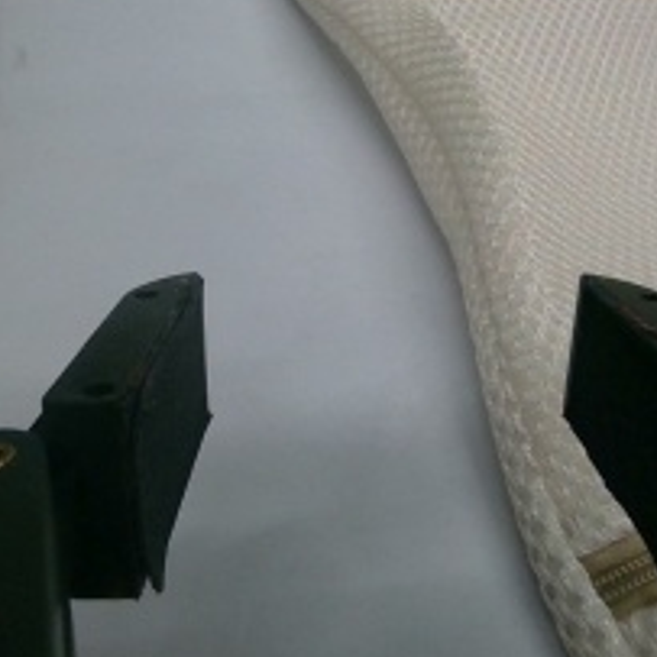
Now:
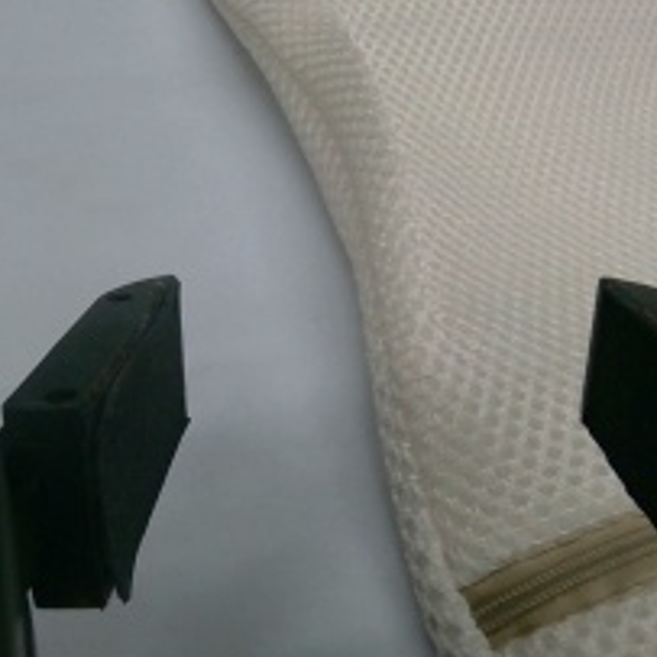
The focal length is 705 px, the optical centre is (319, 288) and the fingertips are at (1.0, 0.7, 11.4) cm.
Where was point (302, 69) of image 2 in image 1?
[395, 58]
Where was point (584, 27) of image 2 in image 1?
out of view
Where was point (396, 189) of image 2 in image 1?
[500, 167]
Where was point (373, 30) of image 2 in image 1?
[464, 21]
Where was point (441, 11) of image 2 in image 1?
[529, 5]
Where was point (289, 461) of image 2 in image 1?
[394, 430]
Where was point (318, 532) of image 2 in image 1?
[426, 499]
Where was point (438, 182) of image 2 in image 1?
[533, 167]
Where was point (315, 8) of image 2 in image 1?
out of view
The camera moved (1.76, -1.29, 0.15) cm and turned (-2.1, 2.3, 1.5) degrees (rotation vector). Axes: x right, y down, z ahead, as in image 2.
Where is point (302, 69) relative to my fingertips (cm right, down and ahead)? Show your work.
Same point in image 1: (395, 58)
Lens distortion: small
Without the rotation = (395, 58) rotated by (2.1, -2.3, -1.5) degrees = (361, 28)
Parallax in x = 361 - 302 = 59 px
Pixels from centre = 361 - 319 = 42 px
Depth = (focal length · move right - pixels from centre · move ahead) / parallax = (705 · 1.76 - 42 · 0.15) / 59 = (1240.8 - 6.3) / 59 = 1234.5 / 59 = 20.9 cm
Right of the camera = (x - centre x) · depth / focal length = (302 - 319) · 20.9 / 705 = -0.5 cm
Down from the camera = (y - centre y) · depth / focal length = (69 - 288) · 20.9 / 705 = -6.5 cm
From the fingertips = (right, down, depth) - fingertips = (-0.5, -6.5, 20.9) - (1.0, 0.7, 11.4) = (-1.5, -7.2, 9.5) cm
Between the fingers? no
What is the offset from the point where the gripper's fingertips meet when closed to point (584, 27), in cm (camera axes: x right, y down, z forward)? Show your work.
Same point in image 1: out of view, so can't triangulate
Depth by eye ≈ 24.3 cm
Right of the camera = (x - centre x) · depth / focal length = (584 - 319) · 24.3 / 705 = 9.1 cm
Down from the camera = (y - centre y) · depth / focal length = (27 - 288) · 24.3 / 705 = -9.0 cm
From the fingertips = (right, down, depth) - fingertips = (9.1, -9.0, 24.3) - (1.0, 0.7, 11.4) = (8.1, -9.7, 12.9) cm
Between the fingers? no
